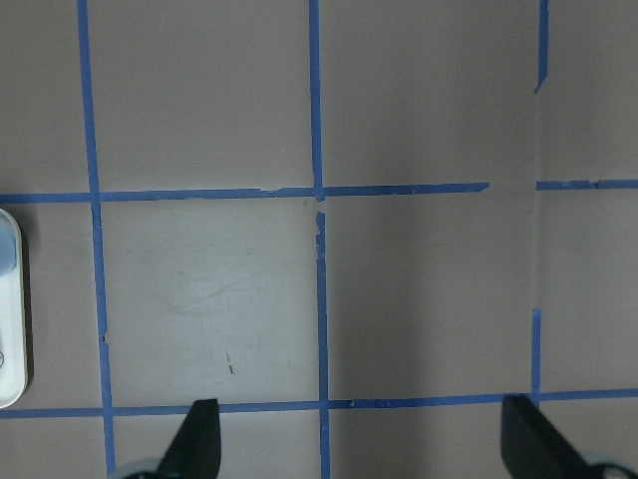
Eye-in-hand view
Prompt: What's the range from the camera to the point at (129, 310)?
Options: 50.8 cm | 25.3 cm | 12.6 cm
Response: 50.8 cm

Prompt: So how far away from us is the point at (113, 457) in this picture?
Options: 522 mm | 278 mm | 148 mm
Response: 522 mm

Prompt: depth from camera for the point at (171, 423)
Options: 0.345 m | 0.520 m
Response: 0.520 m

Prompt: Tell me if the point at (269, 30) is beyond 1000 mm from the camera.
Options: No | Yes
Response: No

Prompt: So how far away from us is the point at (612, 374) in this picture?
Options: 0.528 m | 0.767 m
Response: 0.528 m

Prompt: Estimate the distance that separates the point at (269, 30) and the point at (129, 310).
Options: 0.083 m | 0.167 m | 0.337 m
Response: 0.337 m

